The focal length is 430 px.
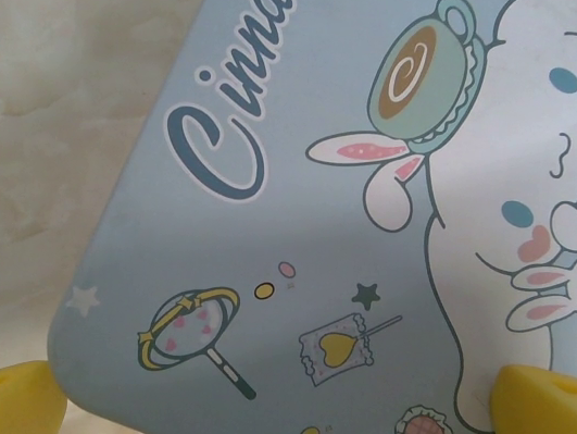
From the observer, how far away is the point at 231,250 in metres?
0.085

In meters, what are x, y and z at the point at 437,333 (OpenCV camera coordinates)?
(0.032, 0.025, 0.091)

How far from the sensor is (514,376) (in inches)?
3.41

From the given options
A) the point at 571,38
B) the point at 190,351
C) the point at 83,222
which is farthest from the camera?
the point at 83,222

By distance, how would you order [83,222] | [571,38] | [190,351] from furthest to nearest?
1. [83,222]
2. [571,38]
3. [190,351]

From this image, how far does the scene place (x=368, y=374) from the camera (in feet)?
0.288

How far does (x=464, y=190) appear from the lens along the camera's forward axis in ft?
0.312

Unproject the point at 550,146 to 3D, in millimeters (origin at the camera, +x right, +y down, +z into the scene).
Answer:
(60, -16, 100)

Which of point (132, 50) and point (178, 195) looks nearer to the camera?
point (178, 195)

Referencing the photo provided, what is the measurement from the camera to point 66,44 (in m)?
0.158

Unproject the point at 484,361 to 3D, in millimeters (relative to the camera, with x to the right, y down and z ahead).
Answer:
(42, 31, 92)

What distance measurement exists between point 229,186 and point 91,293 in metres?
0.034

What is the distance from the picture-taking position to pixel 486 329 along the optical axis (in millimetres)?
93

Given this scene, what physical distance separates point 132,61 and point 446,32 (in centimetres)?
11.5

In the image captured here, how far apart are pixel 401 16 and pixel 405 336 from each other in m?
0.070

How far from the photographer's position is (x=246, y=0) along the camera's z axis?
0.092 metres

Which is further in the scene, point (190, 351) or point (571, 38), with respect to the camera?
point (571, 38)

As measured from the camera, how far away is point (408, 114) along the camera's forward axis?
0.095 m

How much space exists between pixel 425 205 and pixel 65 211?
0.410 ft

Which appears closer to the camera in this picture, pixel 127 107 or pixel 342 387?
pixel 342 387

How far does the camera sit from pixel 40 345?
0.479 ft

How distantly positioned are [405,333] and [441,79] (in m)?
0.056

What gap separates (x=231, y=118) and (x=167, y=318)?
0.042m
